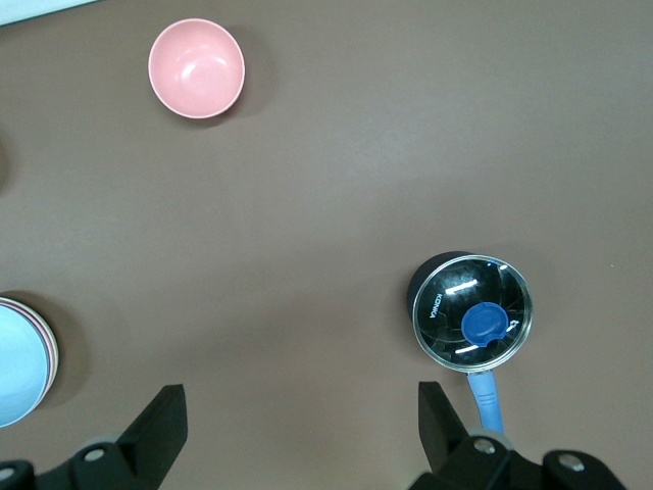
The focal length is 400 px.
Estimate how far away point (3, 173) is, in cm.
62.9
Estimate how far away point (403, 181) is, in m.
0.621
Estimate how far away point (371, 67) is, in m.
0.600
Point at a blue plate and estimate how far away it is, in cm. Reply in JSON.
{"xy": [23, 351], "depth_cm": 62.4}
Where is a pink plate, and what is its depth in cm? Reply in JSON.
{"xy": [196, 66], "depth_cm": 59.9}
